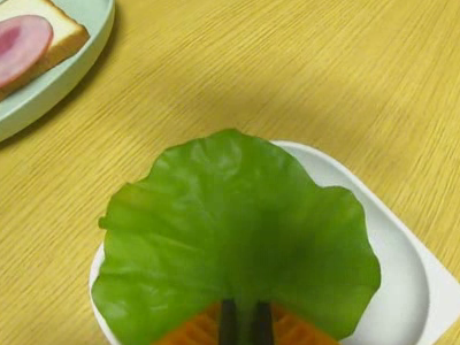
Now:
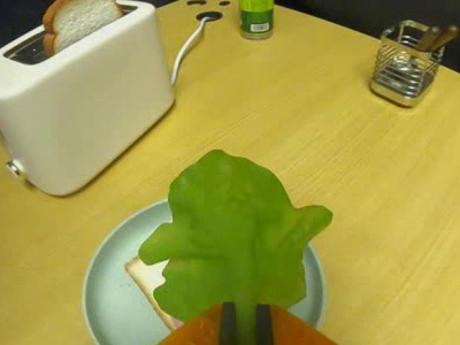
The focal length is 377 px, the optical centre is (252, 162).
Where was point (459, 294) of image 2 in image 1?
[310, 56]
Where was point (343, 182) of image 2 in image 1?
out of view
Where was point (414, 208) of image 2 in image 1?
out of view
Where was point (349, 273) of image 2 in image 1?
[164, 35]
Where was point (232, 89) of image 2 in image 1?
out of view
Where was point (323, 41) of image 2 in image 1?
out of view
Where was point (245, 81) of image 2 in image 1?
out of view
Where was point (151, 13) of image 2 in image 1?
out of view
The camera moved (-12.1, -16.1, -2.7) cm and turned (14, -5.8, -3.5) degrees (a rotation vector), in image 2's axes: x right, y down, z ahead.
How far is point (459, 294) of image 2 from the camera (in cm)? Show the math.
In image 1: (310, 56)
Lens distortion: too large to triangulate
Estimated depth ≈ 29.2 cm
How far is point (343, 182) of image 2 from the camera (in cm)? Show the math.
In image 1: out of view, so can't triangulate
Estimated depth ≈ 40.1 cm
